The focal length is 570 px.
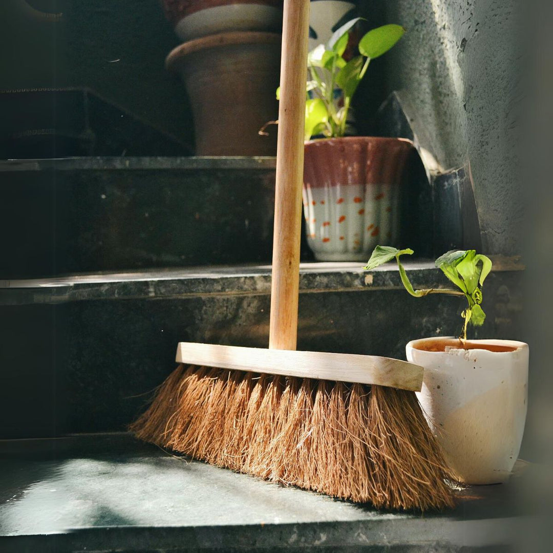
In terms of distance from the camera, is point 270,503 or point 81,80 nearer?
point 270,503

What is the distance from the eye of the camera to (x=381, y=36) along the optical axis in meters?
1.00

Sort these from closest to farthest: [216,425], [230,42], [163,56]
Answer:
[216,425] → [230,42] → [163,56]

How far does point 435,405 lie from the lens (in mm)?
654

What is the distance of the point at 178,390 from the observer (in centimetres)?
82

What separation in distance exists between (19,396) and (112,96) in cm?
89

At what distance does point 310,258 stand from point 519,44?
0.60m

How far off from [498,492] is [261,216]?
0.66 meters

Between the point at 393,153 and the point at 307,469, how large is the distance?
626mm

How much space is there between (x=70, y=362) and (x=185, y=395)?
0.19 metres

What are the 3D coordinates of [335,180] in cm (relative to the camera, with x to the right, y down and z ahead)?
(11, -18, 105)

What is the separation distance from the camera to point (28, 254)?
3.31ft

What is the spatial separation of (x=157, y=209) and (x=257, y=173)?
0.66ft

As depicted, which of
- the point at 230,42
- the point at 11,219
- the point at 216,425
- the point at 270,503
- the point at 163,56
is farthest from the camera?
the point at 163,56

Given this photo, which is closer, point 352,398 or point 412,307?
point 352,398

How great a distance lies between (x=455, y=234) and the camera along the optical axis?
942 mm

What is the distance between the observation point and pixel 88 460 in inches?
30.2

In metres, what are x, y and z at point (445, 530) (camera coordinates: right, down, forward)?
(0.17, 0.25, 0.57)

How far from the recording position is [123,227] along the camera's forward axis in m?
1.07

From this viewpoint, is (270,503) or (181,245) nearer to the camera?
(270,503)

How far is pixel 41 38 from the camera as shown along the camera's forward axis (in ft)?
4.44

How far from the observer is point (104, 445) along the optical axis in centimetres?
83

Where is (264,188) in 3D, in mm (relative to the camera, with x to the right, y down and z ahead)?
(-23, -172, 1112)
